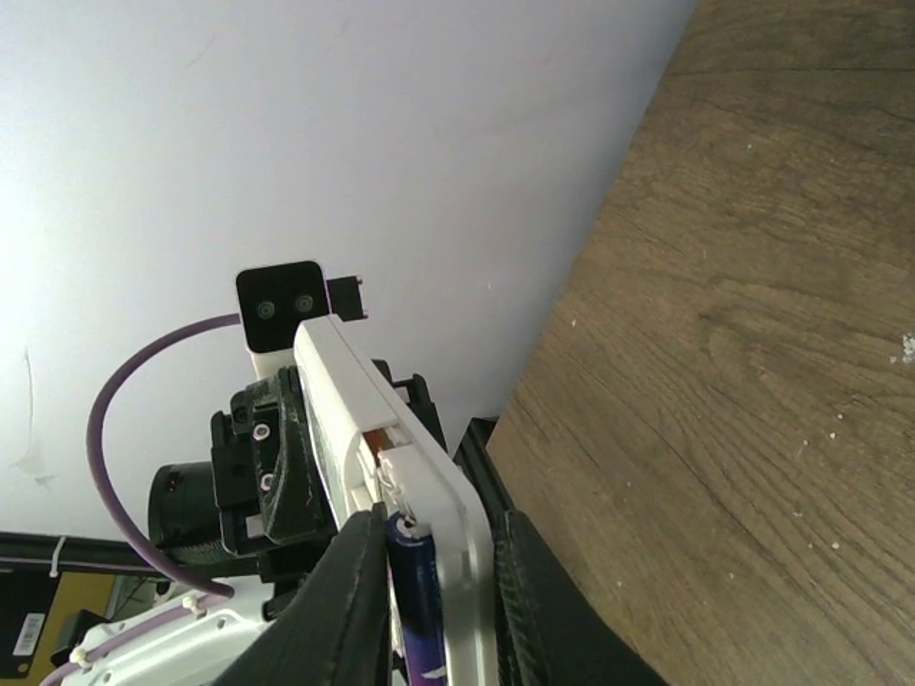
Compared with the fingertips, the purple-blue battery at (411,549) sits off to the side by 8 millimetres to the left.
